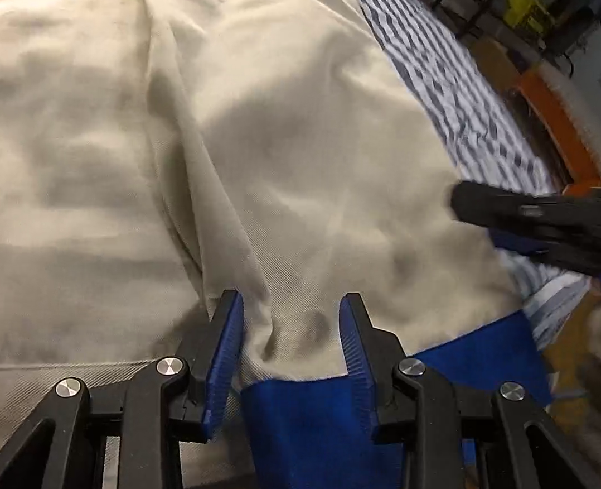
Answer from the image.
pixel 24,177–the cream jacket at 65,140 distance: 2.5 cm
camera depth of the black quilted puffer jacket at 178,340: not in frame
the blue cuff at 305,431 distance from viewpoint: 11.3 cm
